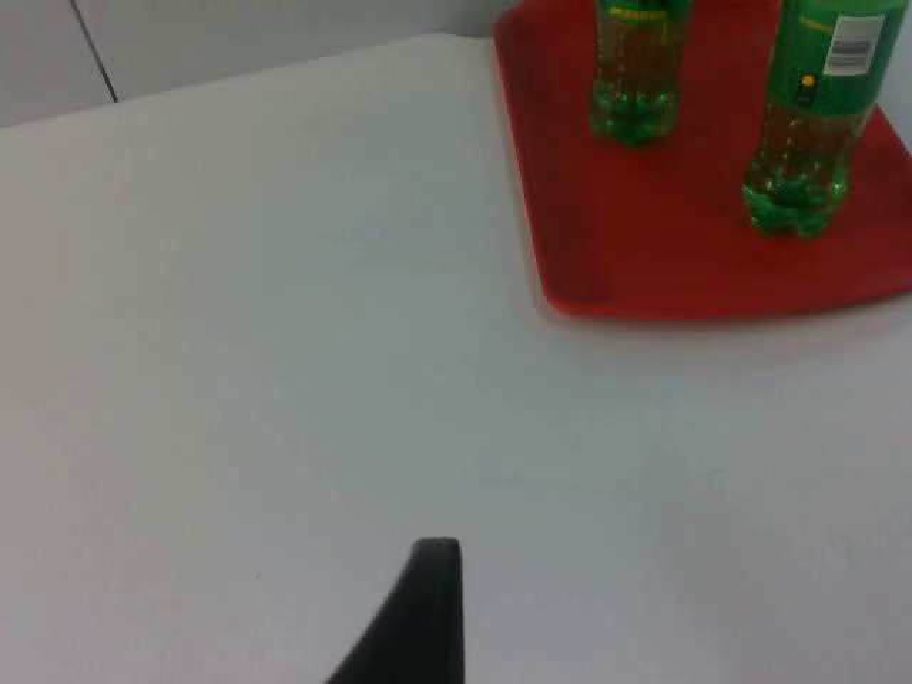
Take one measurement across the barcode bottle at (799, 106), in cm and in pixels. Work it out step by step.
Physical size ≈ 5.7 cm
Endpoints: (764, 98), (865, 123)
Size in pixels = √((865 − 764)² + (123 − 98)²) = 104 px
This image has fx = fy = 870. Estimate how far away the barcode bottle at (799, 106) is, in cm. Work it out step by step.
Distance = focal length × physical size / size in pixels = 870 × 5.7 / 104 = 47.7 cm
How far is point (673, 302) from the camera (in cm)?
51.7
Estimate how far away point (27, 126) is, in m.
0.696
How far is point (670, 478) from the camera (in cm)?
45.3
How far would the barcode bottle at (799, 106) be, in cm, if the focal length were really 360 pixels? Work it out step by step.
Distance = focal length × physical size / size in pixels = 360 × 5.7 / 104 = 19.7 cm
